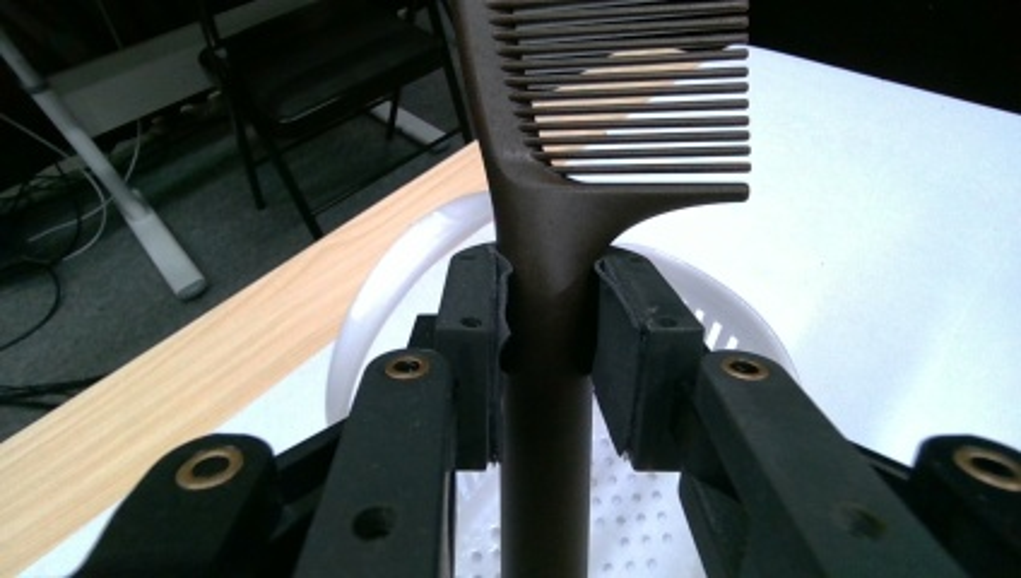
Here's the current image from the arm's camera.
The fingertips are 13.9cm off the work surface.
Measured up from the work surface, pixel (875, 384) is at 0.0cm.
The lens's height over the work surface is 22.9cm.
